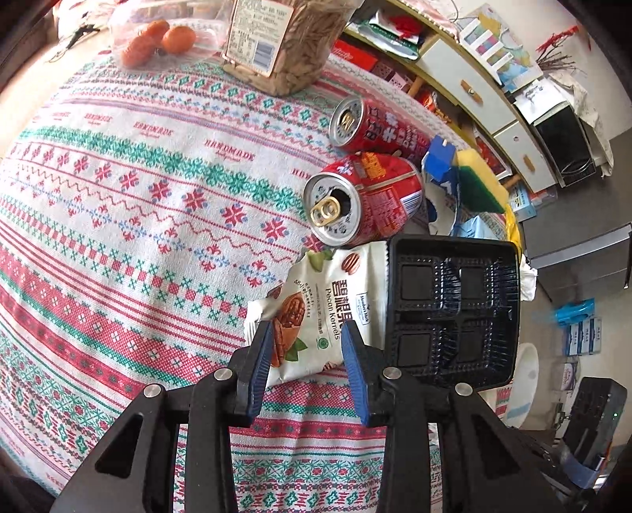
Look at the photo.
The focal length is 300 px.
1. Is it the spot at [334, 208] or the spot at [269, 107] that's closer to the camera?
The spot at [334, 208].
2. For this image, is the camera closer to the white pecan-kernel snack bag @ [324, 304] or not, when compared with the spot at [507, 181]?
Yep.
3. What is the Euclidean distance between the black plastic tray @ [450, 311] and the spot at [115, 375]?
230 mm.
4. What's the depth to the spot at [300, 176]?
174 mm.
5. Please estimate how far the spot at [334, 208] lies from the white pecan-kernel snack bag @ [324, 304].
60 mm.
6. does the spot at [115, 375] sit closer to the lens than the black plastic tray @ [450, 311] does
Yep.
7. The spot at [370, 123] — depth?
155 mm.
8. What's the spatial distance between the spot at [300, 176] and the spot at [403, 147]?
90 mm.
